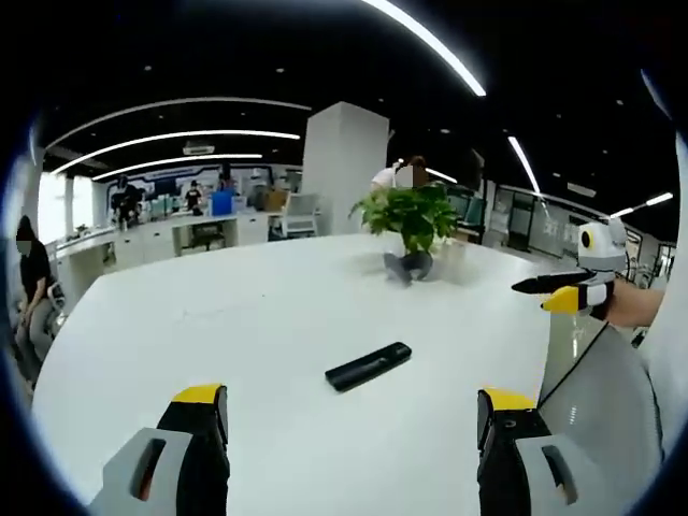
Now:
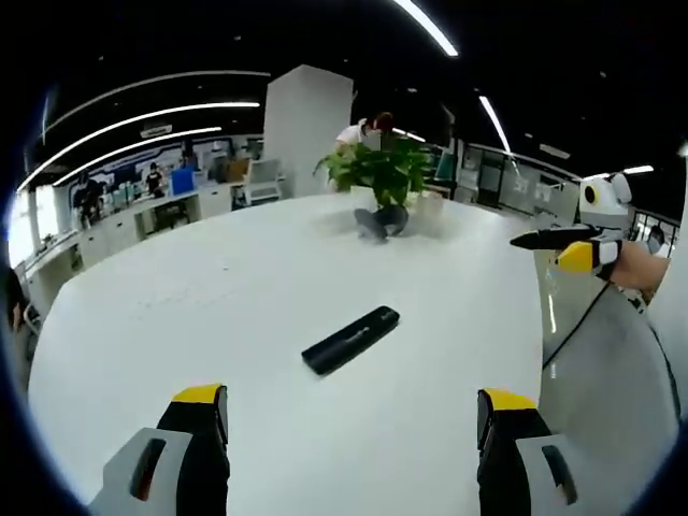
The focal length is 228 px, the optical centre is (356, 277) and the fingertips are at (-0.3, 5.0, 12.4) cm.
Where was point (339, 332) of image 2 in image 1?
[358, 360]
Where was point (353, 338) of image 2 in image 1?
[370, 365]
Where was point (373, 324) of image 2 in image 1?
[389, 355]
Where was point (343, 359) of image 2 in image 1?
[360, 381]
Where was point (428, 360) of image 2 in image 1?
[433, 389]
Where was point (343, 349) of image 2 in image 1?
[360, 374]
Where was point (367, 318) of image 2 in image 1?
[383, 351]
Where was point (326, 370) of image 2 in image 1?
[344, 388]
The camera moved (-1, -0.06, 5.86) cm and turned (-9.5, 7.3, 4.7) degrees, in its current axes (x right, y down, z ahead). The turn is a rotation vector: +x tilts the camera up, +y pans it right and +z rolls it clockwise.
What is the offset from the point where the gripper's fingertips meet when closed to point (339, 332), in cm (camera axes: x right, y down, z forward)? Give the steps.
Match in image 1: (358, 360)
Lens distortion: too large to triangulate
Depth ≈ 29.1 cm
Right of the camera ≈ -2.1 cm
Down from the camera ≈ 7.3 cm
From the fingertips = (right, down, depth) − fingertips = (-2.1, 7.3, 29.1) − (-0.3, 5.0, 12.4) = (-1.8, 2.3, 16.7) cm
Between the fingers? no
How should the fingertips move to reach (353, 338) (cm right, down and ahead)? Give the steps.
Match in image 1: (370, 365)
Lens distortion: too large to triangulate
Depth ≈ 28.2 cm
Right of the camera ≈ -0.4 cm
Down from the camera ≈ 7.7 cm
From the fingertips = (right, down, depth) − fingertips = (-0.4, 7.7, 28.2) − (-0.3, 5.0, 12.4) = (-0.1, 2.7, 15.8) cm
Between the fingers? no
